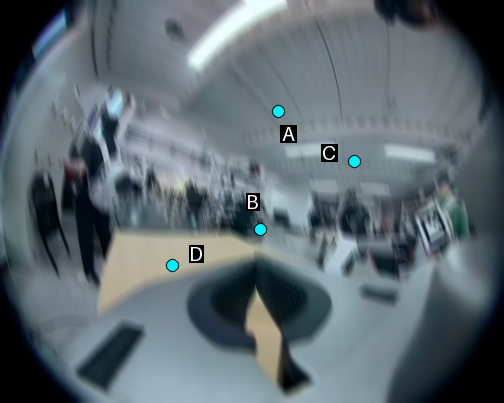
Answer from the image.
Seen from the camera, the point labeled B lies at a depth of 385 cm.
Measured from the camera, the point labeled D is 44 cm away.
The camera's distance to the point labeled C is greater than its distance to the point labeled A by 90 cm.
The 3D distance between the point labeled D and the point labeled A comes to 251 cm.
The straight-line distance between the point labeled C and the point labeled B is 359 cm.
